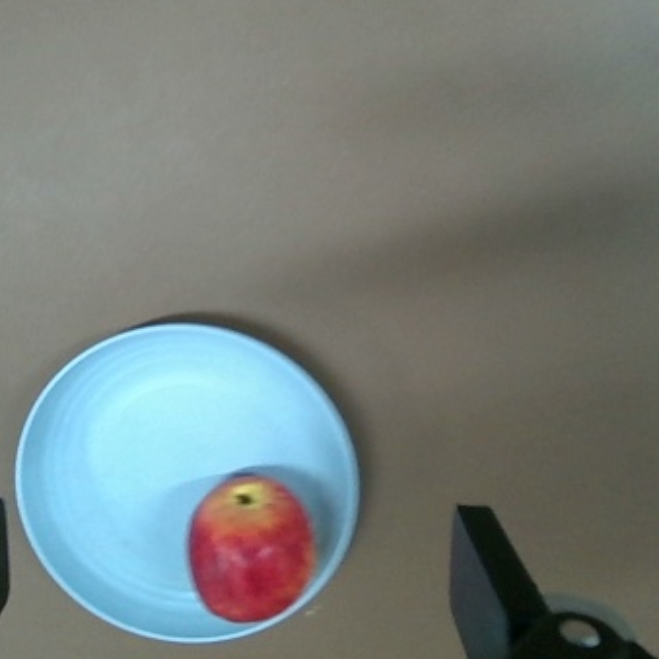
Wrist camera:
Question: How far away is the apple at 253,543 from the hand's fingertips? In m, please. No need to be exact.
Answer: My estimate: 0.25 metres.

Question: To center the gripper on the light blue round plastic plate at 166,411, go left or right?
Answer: I'd say left.

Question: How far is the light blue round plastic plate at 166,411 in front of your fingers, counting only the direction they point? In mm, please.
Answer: About 280 millimetres.

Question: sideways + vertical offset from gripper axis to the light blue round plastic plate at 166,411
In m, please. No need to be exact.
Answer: The gripper should go 0.06 metres left and 0.05 metres down.

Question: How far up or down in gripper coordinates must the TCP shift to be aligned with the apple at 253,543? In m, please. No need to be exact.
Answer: The TCP, moving up or down in the gripper's own frame to center on the apple at 253,543, needs to go 0.10 metres down.

